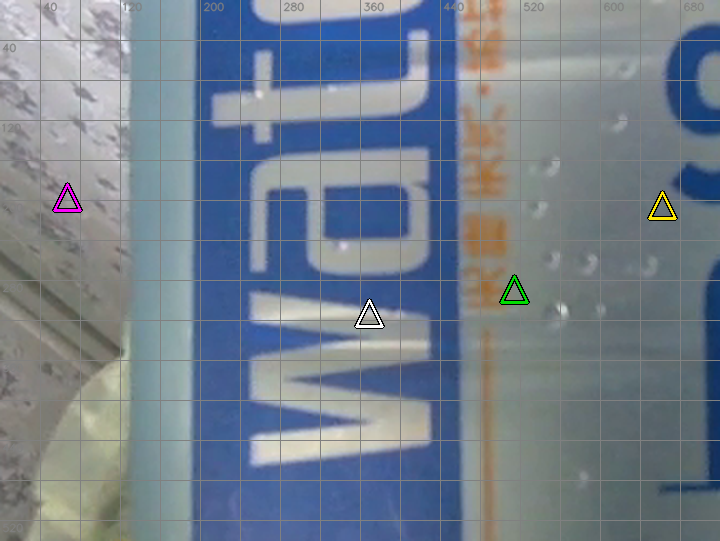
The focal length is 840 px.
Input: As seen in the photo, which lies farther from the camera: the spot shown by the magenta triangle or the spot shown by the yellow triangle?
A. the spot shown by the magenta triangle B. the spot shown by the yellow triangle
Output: A.
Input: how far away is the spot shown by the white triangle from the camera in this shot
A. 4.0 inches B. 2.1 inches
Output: B.
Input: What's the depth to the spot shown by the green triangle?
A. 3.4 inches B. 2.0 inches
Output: B.
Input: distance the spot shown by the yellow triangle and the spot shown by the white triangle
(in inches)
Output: 0.8 inches.
